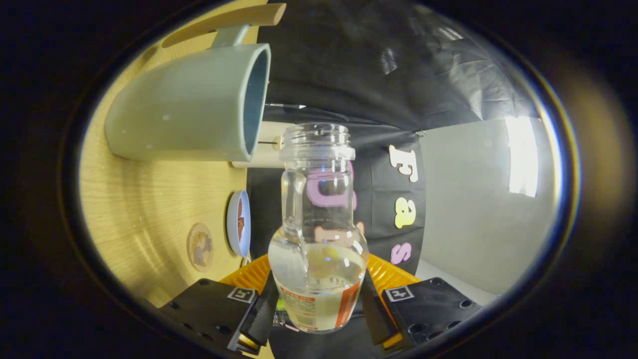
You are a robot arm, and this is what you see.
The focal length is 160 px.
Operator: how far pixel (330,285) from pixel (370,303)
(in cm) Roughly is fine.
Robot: 3 cm
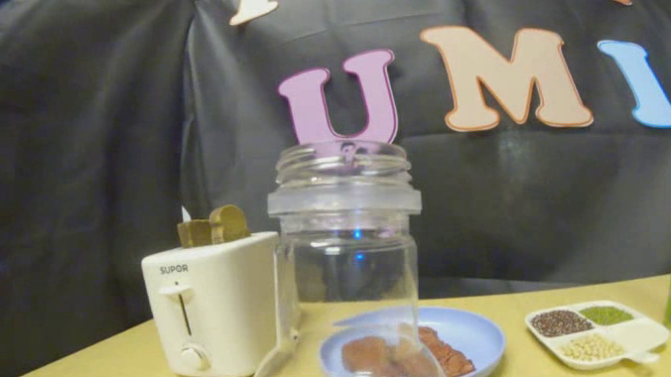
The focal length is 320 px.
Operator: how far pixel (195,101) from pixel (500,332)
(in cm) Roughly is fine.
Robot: 105 cm
